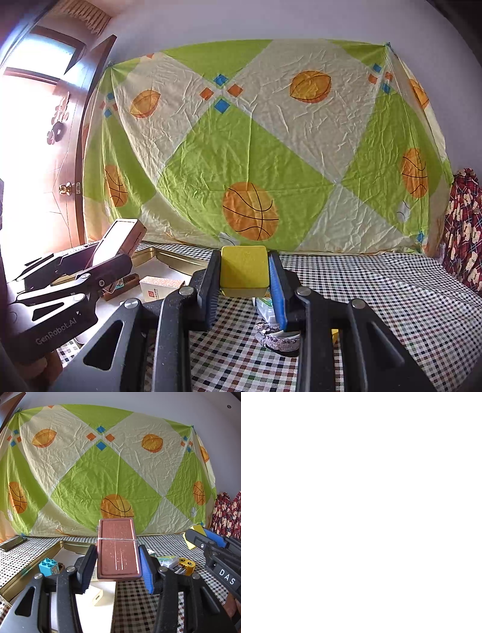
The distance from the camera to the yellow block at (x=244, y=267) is 10.7 centimeters.
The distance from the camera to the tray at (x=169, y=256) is 39.7 centimeters.
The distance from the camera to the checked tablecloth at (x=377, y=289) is 28.1 centimeters.
